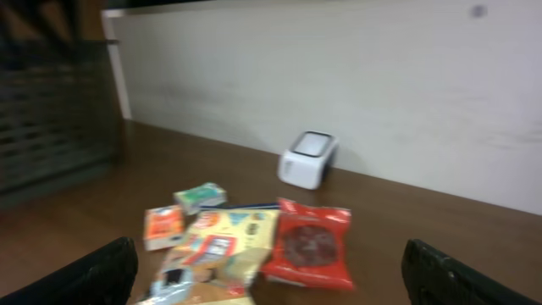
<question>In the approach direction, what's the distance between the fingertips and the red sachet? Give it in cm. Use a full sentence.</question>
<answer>Projected onto the approach axis, the distance from the fingertips to the red sachet comes to 18cm.</answer>
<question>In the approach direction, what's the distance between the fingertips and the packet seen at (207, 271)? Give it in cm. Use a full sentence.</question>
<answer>Projected onto the approach axis, the distance from the fingertips to the packet seen at (207, 271) comes to 13cm.</answer>
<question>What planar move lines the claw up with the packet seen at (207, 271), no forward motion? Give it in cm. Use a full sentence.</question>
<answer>Aligning the claw with the packet seen at (207, 271) in the gripper's own frame takes 6cm to the left and 16cm down.</answer>
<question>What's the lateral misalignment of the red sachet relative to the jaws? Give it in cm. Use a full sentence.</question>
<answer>Compared with the fingertips, the red sachet sits off to the side by 4cm to the right.</answer>
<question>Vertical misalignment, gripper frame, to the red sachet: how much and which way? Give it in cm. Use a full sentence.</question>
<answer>Seen from the wrist camera, the red sachet sits off the gripper axis vertically, at 19cm down.</answer>
